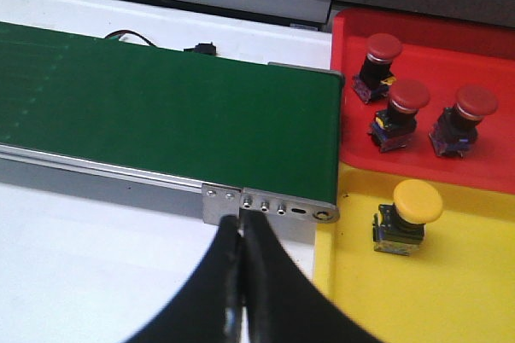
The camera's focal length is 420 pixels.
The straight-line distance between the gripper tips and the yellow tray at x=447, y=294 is 32.2 centimeters.
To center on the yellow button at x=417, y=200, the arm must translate right.
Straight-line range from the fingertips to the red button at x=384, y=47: 37.9 centimeters.
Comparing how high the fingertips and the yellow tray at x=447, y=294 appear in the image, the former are higher.
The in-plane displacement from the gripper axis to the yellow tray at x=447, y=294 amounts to 17.5 centimeters to the right and 18.8 centimeters down.
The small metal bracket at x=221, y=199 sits 24.0 centimeters from the gripper's fingertips.
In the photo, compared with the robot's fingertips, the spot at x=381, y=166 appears higher.
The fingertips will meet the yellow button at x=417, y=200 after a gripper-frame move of 13.5 centimeters to the right, 9.6 centimeters down and 19.4 centimeters forward.
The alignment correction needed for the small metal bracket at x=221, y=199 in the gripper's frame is 1.9 centimeters to the left and 10.7 centimeters down.
